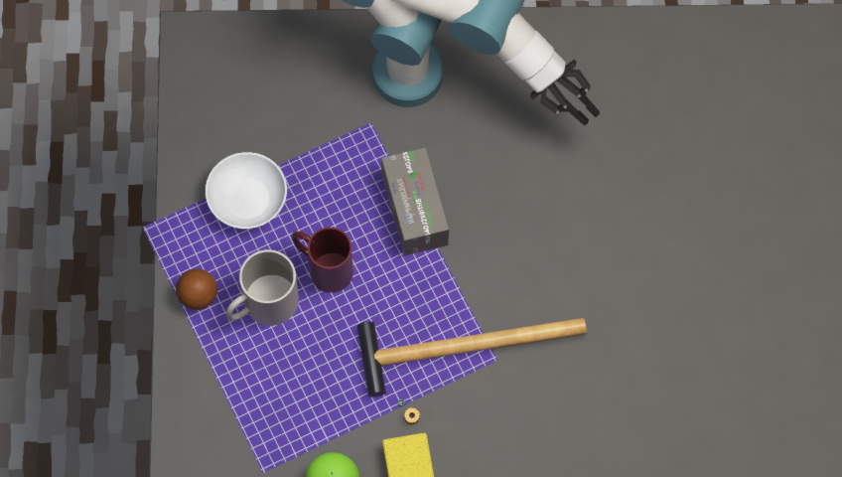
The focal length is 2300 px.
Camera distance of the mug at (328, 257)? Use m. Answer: Approximately 3.50 metres.
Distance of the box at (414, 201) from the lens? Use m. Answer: It's 3.46 metres away.
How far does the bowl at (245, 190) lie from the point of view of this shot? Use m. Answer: It's about 3.53 metres away.
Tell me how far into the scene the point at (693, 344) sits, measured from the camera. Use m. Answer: It's roughly 3.46 metres from the lens.
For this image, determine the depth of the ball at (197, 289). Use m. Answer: That's 3.42 metres.
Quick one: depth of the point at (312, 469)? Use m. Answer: Depth: 3.33 metres.
